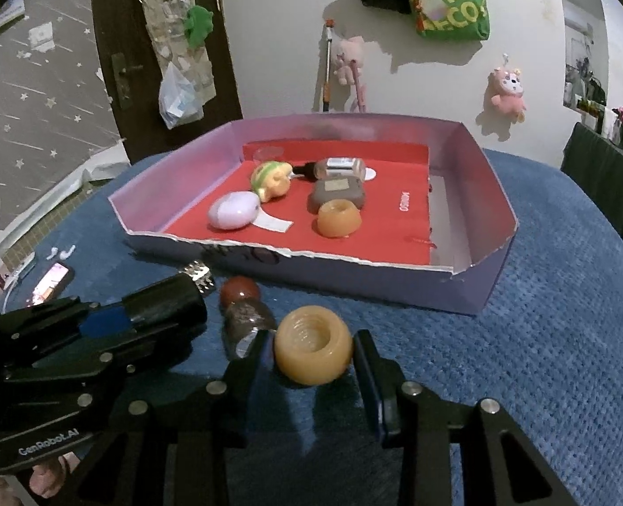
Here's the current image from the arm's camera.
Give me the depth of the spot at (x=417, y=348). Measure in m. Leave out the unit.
0.136
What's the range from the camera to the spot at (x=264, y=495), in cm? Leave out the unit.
8.4
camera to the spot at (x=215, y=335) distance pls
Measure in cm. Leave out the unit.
15.9
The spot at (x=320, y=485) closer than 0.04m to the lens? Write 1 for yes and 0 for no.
0
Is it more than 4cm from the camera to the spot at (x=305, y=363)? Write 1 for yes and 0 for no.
1
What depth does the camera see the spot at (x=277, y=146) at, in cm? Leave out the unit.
34.9
